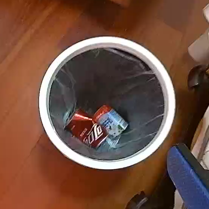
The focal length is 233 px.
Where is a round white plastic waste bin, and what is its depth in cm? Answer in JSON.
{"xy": [106, 102], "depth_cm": 62.3}
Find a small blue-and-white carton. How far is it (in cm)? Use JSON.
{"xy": [112, 120], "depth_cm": 61.1}
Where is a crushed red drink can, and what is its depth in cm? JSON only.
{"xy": [86, 126], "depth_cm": 60.8}
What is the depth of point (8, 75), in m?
0.718
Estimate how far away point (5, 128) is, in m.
0.654
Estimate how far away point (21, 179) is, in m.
0.600
